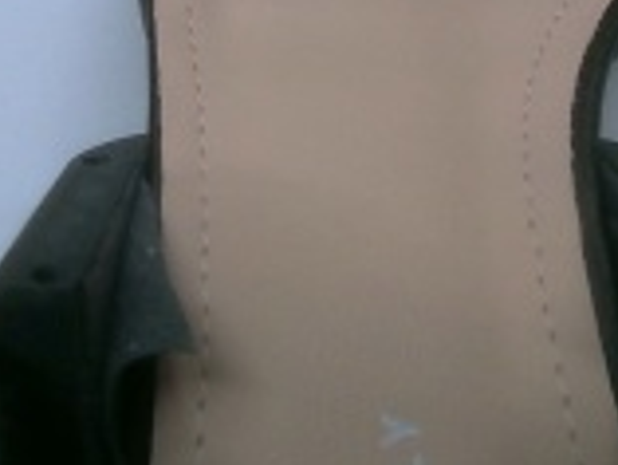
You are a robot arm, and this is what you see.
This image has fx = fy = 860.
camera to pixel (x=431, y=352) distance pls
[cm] about 8.7 centimetres
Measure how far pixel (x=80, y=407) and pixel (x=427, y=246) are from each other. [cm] about 3.8 centimetres
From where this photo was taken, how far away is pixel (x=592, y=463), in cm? about 8.3 centimetres
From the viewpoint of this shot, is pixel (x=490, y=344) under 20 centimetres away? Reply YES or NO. YES
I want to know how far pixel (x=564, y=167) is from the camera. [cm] about 9.1 centimetres
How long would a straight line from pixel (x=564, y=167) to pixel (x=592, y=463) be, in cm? about 2.9 centimetres
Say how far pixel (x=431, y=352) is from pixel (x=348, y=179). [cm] about 2.0 centimetres
